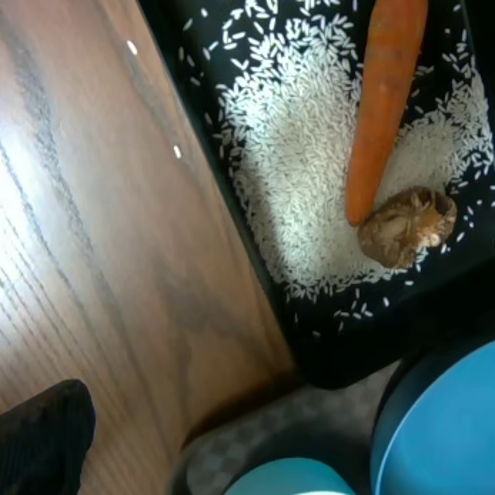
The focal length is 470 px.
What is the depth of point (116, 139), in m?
0.236
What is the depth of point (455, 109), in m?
0.288
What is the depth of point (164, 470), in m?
0.301
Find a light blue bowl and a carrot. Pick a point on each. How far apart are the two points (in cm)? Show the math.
Light blue bowl: pixel (454, 447), depth ≈ 37.3 cm
Carrot: pixel (400, 10), depth ≈ 23.3 cm
Difference across the image ≈ 29.2 cm
Depth difference = 37.3 - 23.3 = 14.0 cm
Straight-line distance = √(difference across the image² + depth difference²) = √(29.2² + 14.0²) = 32.4 cm
